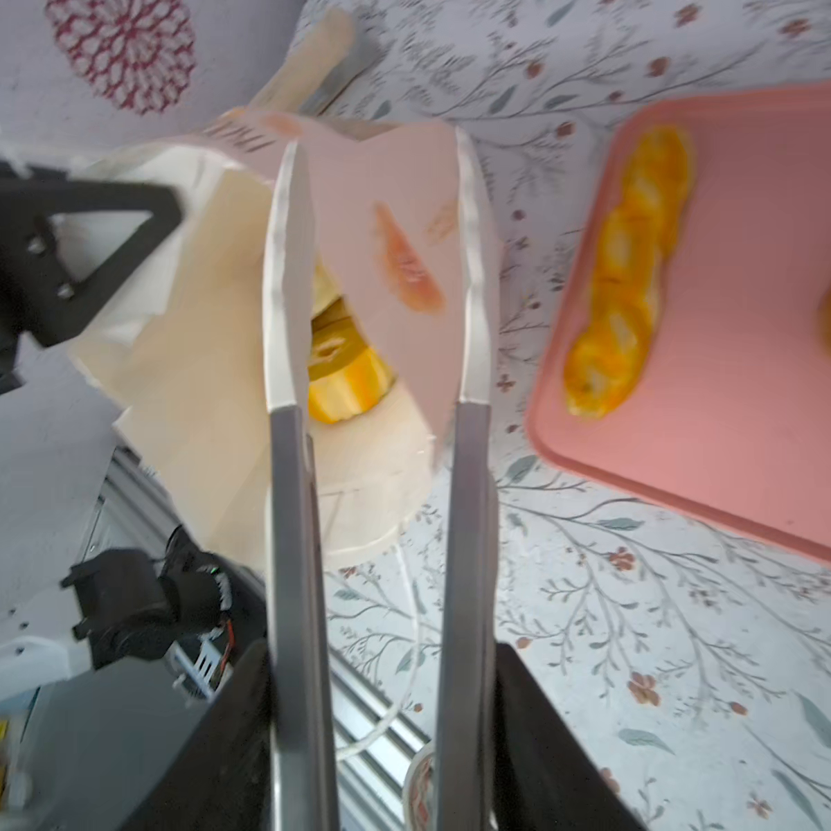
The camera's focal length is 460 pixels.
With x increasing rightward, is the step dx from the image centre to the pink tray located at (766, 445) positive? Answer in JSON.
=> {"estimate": "yes"}
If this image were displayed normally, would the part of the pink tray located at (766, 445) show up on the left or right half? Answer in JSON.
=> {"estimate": "right"}
